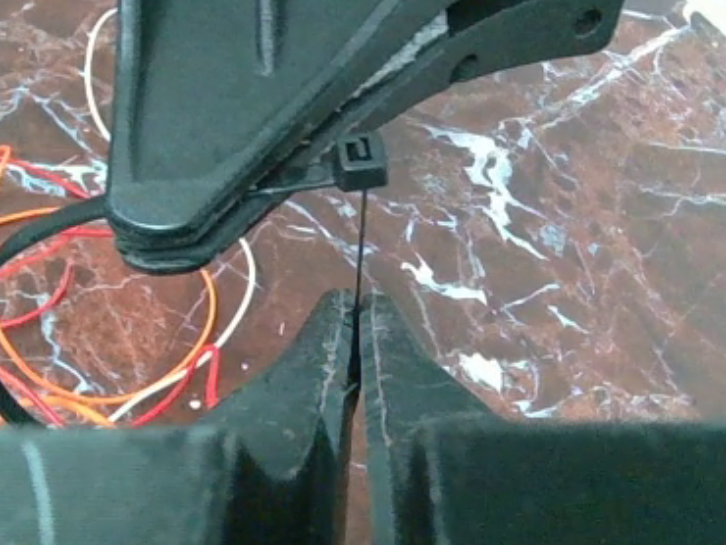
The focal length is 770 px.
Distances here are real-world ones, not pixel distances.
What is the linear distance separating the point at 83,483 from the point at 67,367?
10.47 inches

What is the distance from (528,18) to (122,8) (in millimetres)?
82

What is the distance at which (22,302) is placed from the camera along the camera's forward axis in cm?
28.8

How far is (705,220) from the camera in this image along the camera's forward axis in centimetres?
43.8

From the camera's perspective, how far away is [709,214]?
1.454ft

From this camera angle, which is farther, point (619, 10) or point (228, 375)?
point (228, 375)

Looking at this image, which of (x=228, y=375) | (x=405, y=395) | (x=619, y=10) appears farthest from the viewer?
(x=228, y=375)

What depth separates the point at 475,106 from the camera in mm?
435

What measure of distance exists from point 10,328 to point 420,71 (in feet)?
0.678

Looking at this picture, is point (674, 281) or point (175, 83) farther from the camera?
point (674, 281)

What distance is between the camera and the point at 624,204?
42.5 centimetres

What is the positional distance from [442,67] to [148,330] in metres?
0.188

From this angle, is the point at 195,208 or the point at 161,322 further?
the point at 161,322

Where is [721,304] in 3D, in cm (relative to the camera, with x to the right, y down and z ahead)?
(18.7, 1.7, 40.3)

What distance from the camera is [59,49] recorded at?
0.365 meters

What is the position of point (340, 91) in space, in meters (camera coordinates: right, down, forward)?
(-0.004, -0.029, 0.123)

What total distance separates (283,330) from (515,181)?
0.534 ft

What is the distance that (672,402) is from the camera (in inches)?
14.03

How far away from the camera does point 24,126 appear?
1.095 ft

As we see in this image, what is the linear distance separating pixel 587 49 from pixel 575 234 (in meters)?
0.236

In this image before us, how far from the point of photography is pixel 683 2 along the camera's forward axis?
58.4cm

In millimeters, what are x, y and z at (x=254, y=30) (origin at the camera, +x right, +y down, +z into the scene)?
(-18, -41, 126)

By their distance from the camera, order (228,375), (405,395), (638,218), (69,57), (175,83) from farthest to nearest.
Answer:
(638,218), (69,57), (228,375), (175,83), (405,395)
